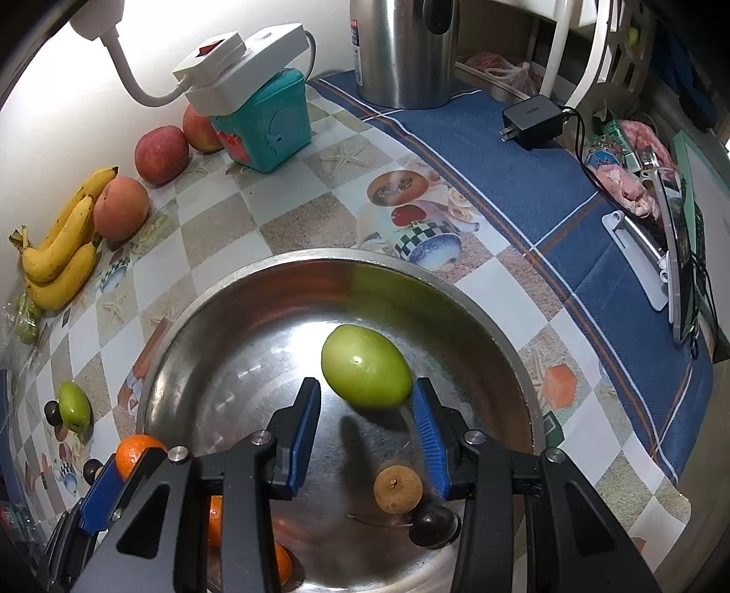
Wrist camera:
Taking the top-left corner as the origin, which would have the minimum y pixel coordinate, the smooth green oval fruit at [363, 367] or the small tan round fruit at [399, 486]?

the smooth green oval fruit

If you stood beside the camera facing the same way as the lens, which side is the round stainless-steel bowl at [234, 359] on, right or left?

left

